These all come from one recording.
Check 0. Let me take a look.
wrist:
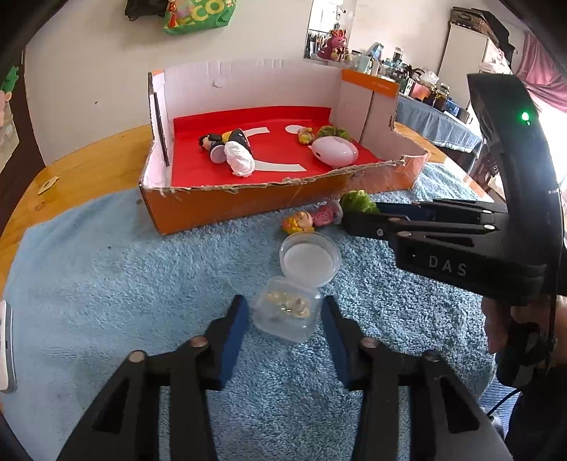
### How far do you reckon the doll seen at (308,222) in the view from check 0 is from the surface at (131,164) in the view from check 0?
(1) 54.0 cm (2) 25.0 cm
(2) 25.0 cm

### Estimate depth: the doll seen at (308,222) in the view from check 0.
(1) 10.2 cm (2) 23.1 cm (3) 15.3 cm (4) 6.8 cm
(3) 15.3 cm

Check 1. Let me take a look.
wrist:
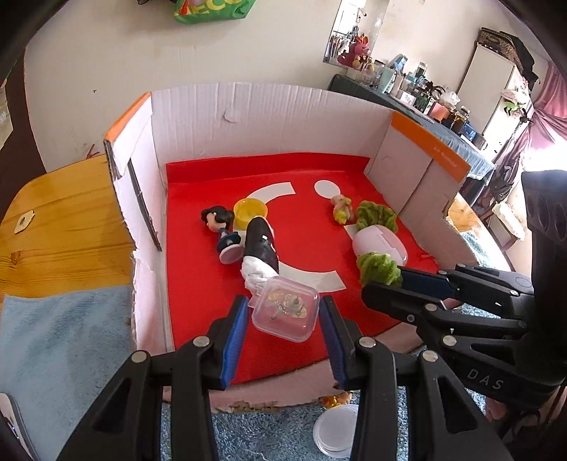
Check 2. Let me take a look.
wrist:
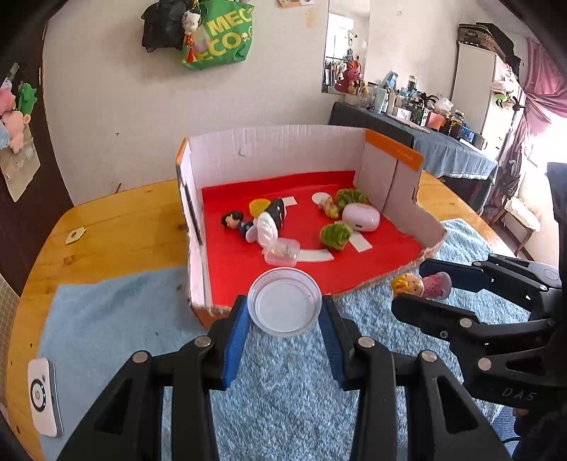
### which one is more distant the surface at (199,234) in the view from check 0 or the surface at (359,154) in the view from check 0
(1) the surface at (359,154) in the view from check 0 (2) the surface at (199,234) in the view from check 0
(1) the surface at (359,154) in the view from check 0

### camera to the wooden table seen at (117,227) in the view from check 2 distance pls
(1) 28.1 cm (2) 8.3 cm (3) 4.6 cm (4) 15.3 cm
(1) 28.1 cm

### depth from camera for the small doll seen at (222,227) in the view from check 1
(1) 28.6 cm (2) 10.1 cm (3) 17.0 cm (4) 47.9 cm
(3) 17.0 cm

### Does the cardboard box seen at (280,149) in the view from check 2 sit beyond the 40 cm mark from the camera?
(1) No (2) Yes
(1) No

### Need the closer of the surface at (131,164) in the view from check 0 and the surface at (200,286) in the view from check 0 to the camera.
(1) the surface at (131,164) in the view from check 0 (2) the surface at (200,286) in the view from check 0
(2) the surface at (200,286) in the view from check 0

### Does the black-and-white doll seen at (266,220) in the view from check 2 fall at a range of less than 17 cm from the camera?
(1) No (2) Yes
(1) No

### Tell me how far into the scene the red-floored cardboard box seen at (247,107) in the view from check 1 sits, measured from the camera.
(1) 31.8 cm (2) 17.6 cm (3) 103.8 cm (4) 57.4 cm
(2) 17.6 cm

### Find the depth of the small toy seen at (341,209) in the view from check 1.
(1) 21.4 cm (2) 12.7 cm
(1) 21.4 cm

